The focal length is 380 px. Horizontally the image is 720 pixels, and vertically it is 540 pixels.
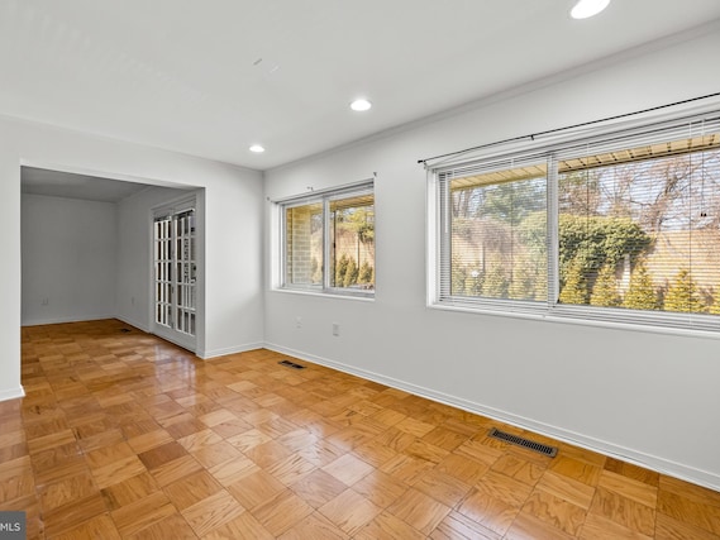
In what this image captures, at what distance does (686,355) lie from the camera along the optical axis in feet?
7.03

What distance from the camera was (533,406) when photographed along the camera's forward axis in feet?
8.81

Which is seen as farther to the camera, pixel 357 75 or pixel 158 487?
pixel 357 75

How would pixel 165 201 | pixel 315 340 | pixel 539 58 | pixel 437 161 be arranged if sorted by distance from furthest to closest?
pixel 165 201
pixel 315 340
pixel 437 161
pixel 539 58

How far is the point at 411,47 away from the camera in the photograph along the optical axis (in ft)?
7.15

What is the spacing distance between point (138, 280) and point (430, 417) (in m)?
5.72

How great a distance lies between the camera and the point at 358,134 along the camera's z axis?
3615 millimetres

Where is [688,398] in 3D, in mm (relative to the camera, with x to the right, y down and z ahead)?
(1779, 701, 2137)

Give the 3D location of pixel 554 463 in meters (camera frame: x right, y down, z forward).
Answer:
(1.15, 1.14, 2.29)

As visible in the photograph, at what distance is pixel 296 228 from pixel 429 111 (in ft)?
7.62

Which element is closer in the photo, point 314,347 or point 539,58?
point 539,58

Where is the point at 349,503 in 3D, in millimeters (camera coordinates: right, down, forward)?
(-54, 1166, 1882)

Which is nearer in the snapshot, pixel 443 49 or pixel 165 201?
pixel 443 49

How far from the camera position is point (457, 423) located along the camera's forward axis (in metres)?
2.81

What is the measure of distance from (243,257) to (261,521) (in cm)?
347

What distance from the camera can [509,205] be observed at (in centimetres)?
289

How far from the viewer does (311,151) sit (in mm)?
4109

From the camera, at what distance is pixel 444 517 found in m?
1.80

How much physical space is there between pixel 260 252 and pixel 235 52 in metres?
3.02

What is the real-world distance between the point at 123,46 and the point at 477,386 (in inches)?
128

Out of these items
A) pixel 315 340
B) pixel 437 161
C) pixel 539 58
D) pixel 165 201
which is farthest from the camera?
pixel 165 201

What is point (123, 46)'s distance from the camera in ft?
6.81

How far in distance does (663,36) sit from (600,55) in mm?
284
